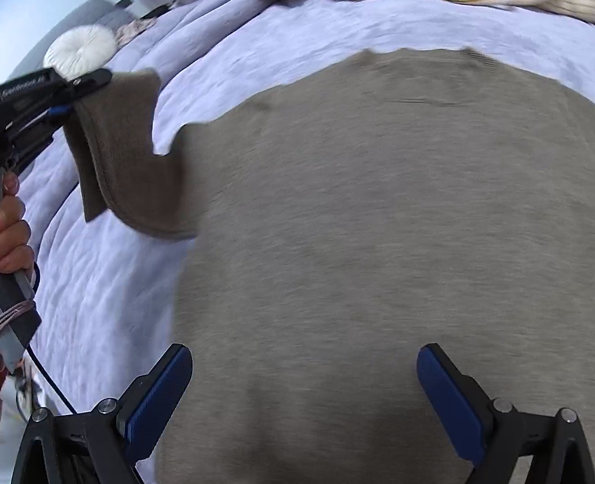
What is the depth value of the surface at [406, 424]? About 132 mm
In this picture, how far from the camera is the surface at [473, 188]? About 174 mm
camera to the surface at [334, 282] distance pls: About 188 mm
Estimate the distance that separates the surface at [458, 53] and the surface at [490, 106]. About 87 mm
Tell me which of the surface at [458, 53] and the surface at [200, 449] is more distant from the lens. The surface at [458, 53]
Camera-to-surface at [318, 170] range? About 231 mm
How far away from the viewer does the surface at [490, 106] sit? About 190 mm
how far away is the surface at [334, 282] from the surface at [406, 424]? About 106 mm
